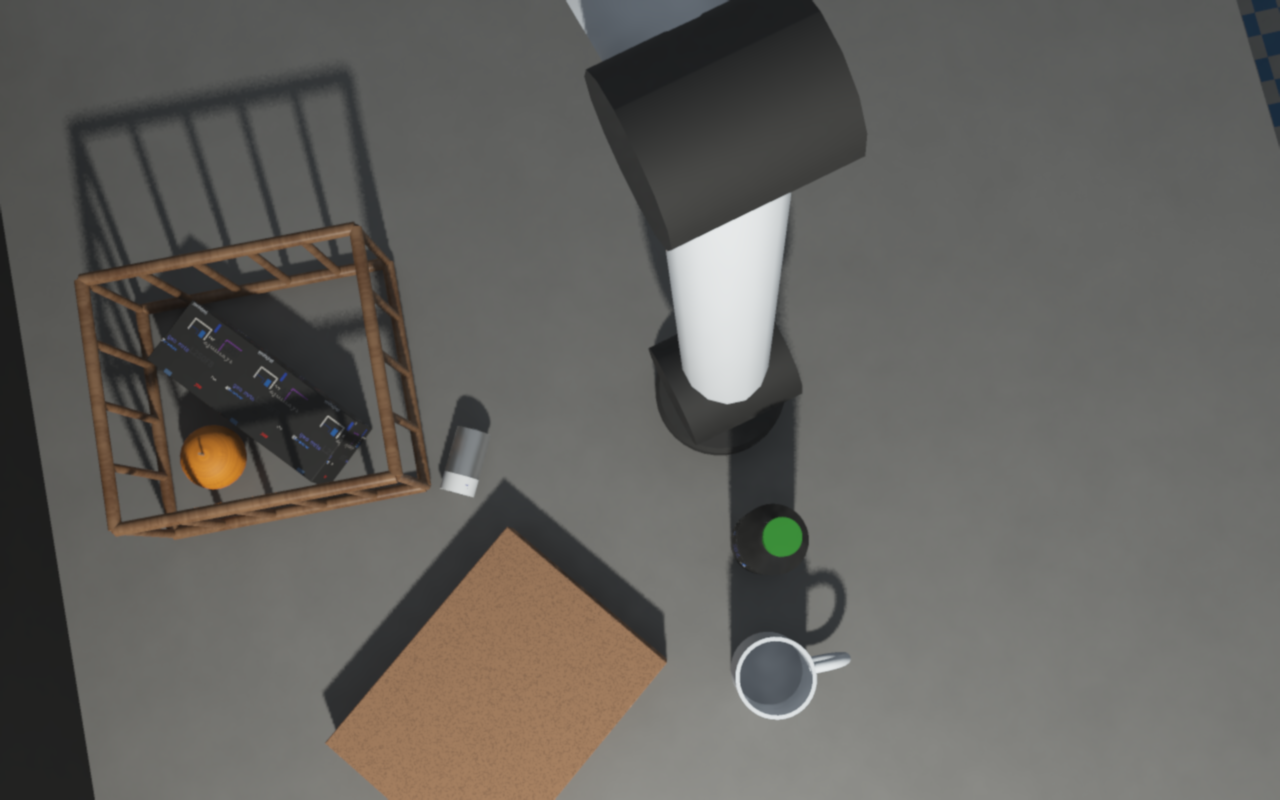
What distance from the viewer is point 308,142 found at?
1304 millimetres

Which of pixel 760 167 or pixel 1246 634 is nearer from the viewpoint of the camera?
pixel 760 167

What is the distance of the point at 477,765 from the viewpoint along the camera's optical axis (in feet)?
3.87

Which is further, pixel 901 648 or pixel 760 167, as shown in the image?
pixel 901 648

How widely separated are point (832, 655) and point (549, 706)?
0.26 metres

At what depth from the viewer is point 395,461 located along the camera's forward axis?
43.93 inches

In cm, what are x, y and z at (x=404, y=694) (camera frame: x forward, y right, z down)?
(118.7, -21.2, 26.5)

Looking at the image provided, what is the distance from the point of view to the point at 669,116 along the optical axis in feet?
1.87

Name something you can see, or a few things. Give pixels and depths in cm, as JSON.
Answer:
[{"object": "box", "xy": [259, 394], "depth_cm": 120.7}, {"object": "mug", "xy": [778, 674], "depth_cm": 122.5}]

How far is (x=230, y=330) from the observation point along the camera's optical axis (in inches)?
47.85

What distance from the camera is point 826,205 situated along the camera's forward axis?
1.28 meters

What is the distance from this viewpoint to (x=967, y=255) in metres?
1.27

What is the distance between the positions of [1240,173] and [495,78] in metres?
0.73

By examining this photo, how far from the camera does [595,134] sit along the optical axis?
1299mm

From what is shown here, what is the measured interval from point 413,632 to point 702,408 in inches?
14.76

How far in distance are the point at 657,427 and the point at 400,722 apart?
0.36m

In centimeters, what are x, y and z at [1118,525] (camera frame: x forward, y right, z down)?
(123.9, 44.9, 11.8)

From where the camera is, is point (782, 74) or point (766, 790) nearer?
point (782, 74)
